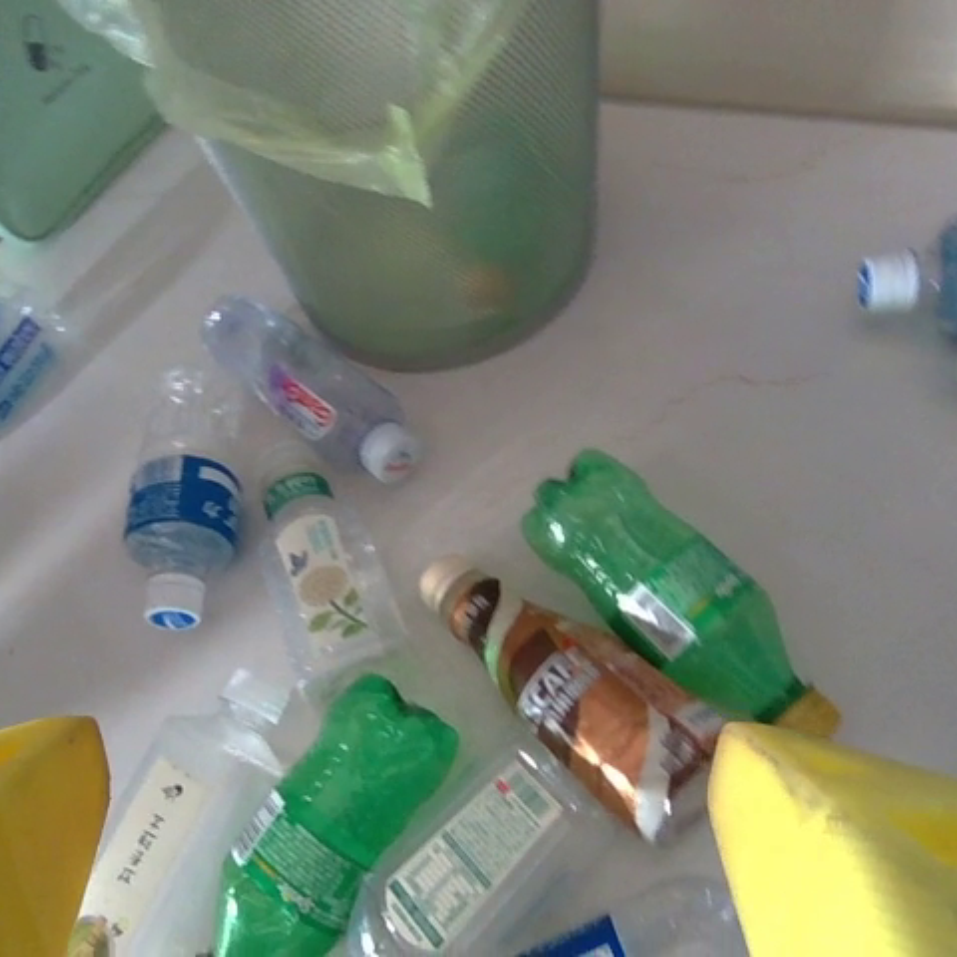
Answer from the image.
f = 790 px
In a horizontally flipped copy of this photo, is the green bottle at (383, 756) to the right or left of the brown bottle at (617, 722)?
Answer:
Right.
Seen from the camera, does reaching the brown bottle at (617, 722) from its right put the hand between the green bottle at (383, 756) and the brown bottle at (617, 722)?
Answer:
No.
